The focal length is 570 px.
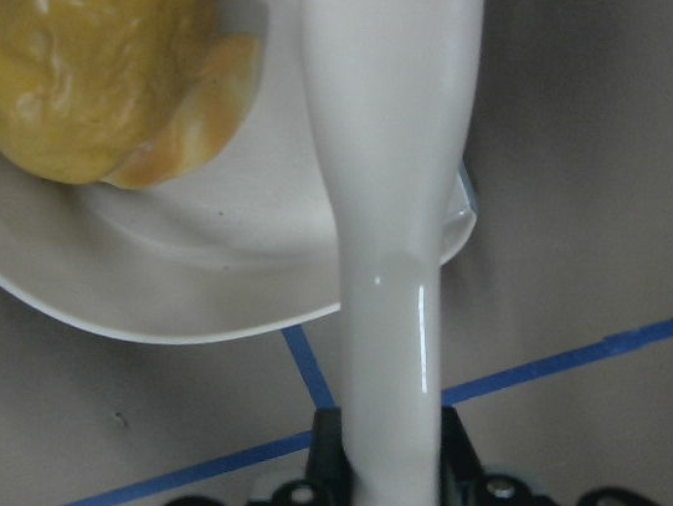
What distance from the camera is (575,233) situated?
0.263 m

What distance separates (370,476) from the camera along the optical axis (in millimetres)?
134

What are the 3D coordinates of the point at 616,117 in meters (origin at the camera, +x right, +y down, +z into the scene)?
(0.121, -0.059, 0.243)

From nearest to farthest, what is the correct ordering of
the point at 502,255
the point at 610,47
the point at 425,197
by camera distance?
the point at 425,197
the point at 610,47
the point at 502,255

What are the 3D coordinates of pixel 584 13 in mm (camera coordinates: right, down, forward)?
(101, -98, 228)

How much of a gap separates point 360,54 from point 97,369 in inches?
9.40

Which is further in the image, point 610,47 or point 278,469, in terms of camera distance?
point 278,469

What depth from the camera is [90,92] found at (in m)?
0.195

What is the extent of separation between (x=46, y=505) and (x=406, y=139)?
319mm

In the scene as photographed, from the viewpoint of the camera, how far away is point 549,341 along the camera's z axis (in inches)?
11.19

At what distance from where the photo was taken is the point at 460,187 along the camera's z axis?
0.254 m

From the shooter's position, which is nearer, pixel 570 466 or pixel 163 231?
pixel 163 231

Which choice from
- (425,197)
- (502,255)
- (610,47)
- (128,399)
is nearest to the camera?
(425,197)

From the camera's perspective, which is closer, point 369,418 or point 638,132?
point 369,418

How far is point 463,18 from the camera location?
0.400 ft

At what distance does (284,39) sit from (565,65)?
118mm

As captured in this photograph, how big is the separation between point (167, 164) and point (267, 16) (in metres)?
0.072

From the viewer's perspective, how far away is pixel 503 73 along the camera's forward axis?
0.780 ft

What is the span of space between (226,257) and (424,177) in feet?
0.506

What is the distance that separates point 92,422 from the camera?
1.013 ft

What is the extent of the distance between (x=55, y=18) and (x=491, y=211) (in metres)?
0.188

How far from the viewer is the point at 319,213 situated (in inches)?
10.07

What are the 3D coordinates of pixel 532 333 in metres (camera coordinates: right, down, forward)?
(0.097, 0.040, 0.283)
